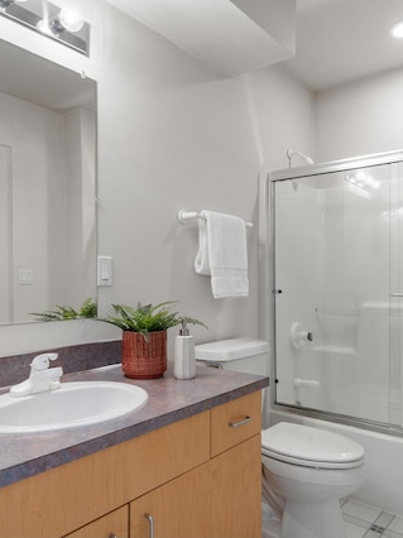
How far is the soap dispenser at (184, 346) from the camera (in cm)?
142.0
